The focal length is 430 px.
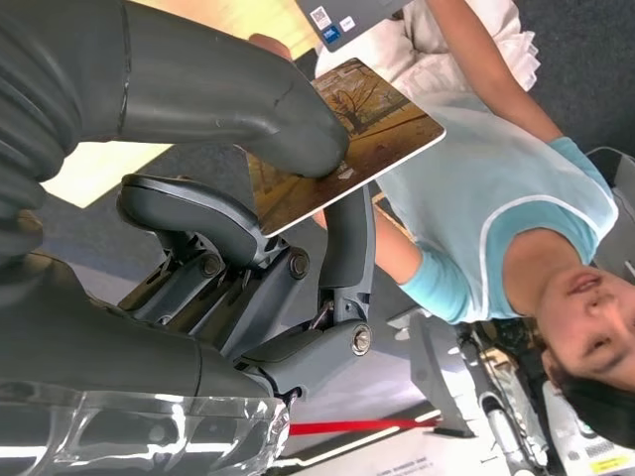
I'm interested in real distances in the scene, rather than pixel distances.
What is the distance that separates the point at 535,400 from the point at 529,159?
135.5cm

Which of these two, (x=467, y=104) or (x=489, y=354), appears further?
(x=489, y=354)

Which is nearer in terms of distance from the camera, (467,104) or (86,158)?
(86,158)

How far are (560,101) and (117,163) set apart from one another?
224.0 centimetres

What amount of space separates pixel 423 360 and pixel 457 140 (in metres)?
2.989

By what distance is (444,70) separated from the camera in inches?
33.27

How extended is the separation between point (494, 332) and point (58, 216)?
1.898 metres

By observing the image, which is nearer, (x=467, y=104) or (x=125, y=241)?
(x=467, y=104)

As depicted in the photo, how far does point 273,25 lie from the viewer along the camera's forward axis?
0.508 m

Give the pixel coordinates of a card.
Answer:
(352,134)

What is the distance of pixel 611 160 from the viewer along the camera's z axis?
268.2cm

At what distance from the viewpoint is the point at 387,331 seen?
3740 mm

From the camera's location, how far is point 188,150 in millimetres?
1682

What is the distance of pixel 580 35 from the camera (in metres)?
1.835

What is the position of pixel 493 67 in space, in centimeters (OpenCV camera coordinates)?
(30.9, -29.8, 73.6)

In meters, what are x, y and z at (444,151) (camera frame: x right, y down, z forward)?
(0.230, -0.157, 0.768)

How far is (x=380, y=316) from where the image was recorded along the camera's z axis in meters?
3.467

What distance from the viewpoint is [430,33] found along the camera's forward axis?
856mm
